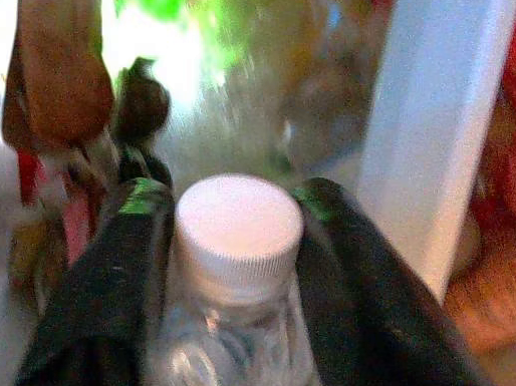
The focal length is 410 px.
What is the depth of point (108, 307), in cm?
6.0
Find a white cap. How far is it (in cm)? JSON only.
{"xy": [240, 224], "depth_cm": 8.6}
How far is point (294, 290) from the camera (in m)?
0.091
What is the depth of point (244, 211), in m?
0.089
